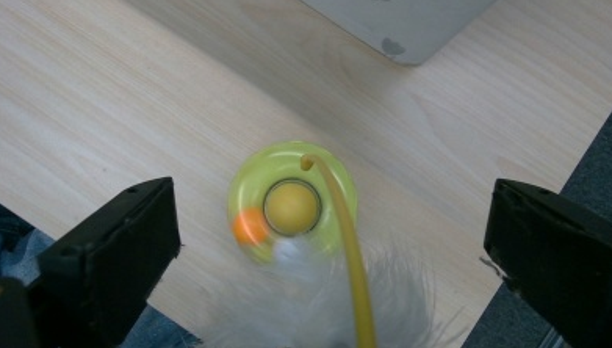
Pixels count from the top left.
Query: how far away is point (18,24) from the camera in this shot
A) 27 centimeters B) 40 centimeters
Result: A
Query: What's the z-distance of the toy at (293,209) from the camera?
A) 31 centimeters B) 21 centimeters
Result: B
Query: What's the 3D distance the toy at (293,209) to point (539,253)?
A) 7 centimeters B) 15 centimeters C) 3 centimeters
Result: B
Query: What's the distance to point (575,336) from the camera position?
A) 7 centimeters B) 14 centimeters
Result: A
Query: Checking: how far is point (539,253) from my camera right now?
A) 11 centimeters B) 8 centimeters
Result: B
